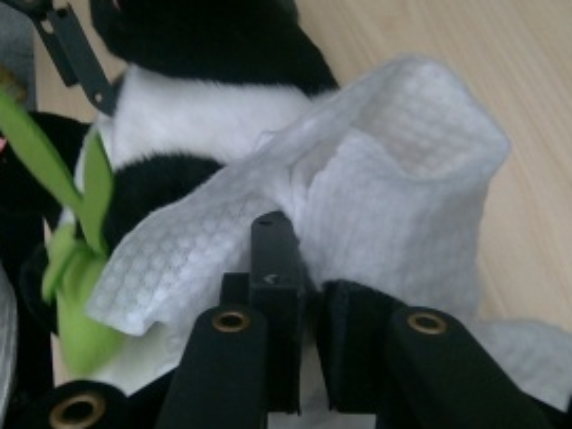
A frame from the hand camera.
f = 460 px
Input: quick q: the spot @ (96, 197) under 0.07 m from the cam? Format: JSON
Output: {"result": false}
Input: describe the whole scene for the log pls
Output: A black gripper is at a thin, textured white cloth or wipe over a pale wood-look surface. Behind it is a black and white plush toy, with a bright green leafy-looking item on the left. Some other dark items are partly in view at the left edge.
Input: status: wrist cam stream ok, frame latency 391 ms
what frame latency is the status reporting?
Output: 391 ms
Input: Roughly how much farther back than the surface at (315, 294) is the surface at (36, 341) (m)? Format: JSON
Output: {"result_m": 0.241}
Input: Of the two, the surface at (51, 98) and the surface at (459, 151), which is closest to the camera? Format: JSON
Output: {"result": "surface at (459, 151)"}
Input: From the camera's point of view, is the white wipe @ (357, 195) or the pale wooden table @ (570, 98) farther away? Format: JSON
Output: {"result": "pale wooden table"}
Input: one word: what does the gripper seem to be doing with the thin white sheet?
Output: Grasping
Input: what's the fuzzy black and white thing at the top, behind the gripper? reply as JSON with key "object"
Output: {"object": "plush toy"}
